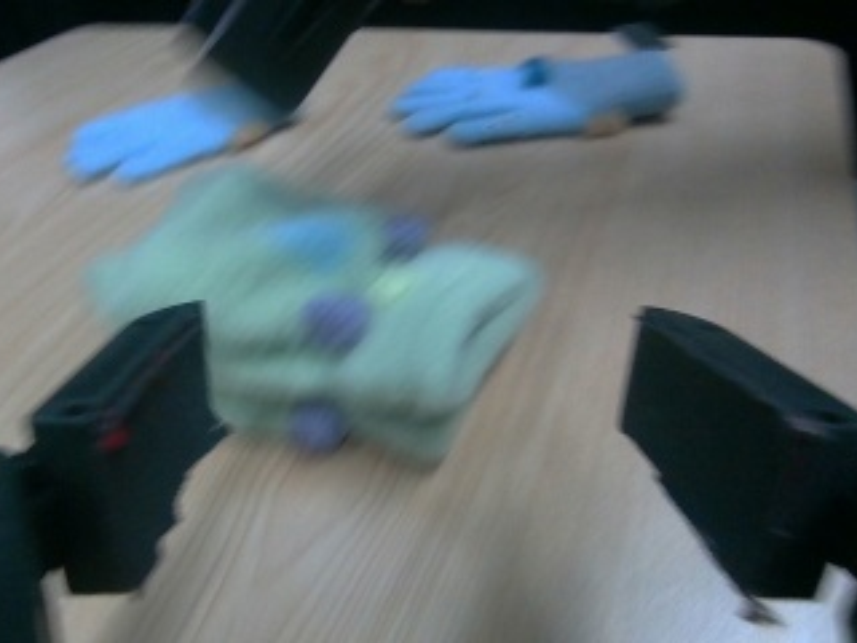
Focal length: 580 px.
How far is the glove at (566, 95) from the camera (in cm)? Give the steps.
Physical span ~ 13.8 cm
Edges: (392, 111), (680, 86)
Span in pixels = sqrt((680 - 392)**2 + (111 - 86)**2) = 289 px
Distance from the camera = focal length * physical span / span in pixels = 580 * 13.8 / 289 = 27.7 cm
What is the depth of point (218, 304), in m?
0.152
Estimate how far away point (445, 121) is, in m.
0.284
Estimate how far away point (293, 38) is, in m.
0.129
